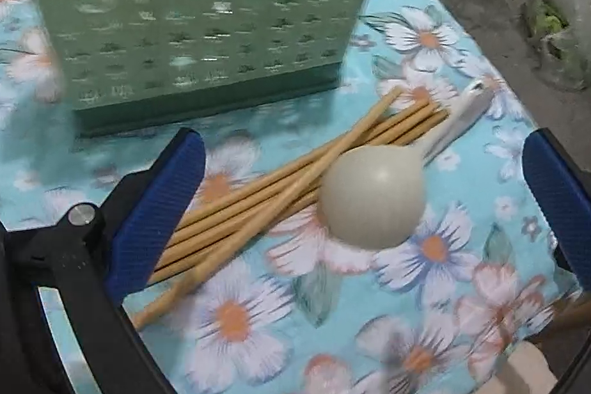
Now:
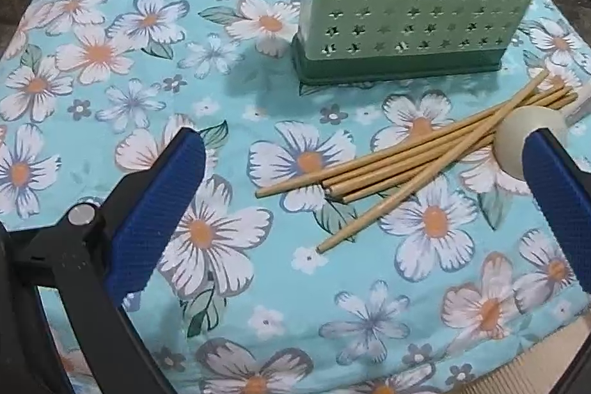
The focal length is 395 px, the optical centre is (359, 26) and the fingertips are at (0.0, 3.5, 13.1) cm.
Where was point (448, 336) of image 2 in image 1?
out of view
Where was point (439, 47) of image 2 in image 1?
[238, 74]
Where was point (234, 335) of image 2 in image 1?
out of view
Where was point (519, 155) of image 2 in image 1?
[352, 217]
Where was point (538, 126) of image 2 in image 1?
[379, 176]
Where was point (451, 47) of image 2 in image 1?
[256, 72]
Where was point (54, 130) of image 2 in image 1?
out of view
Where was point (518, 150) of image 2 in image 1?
[350, 212]
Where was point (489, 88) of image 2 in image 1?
[318, 120]
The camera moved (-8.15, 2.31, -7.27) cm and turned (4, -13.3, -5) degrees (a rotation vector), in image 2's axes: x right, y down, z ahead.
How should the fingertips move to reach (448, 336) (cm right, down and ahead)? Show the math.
Same point in image 1: out of view, so can't triangulate
Depth by eye ≈ 16.1 cm
Right of the camera ≈ 4.8 cm
Down from the camera ≈ 16.8 cm
From the fingertips = (right, down, depth) - fingertips = (4.8, 16.8, 16.1) - (0.0, 3.5, 13.1) = (4.8, 13.3, 3.0) cm
If I closed now, would that point be between the fingertips? no
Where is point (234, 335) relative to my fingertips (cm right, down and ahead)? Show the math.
Same point in image 1: out of view, so can't triangulate
Depth by eye ≈ 13.8 cm
Right of the camera ≈ -6.0 cm
Down from the camera ≈ 14.7 cm
From the fingertips = (right, down, depth) - fingertips = (-6.0, 14.7, 13.8) - (0.0, 3.5, 13.1) = (-6.0, 11.2, 0.7) cm
If I closed now, would that point be between the fingertips? no
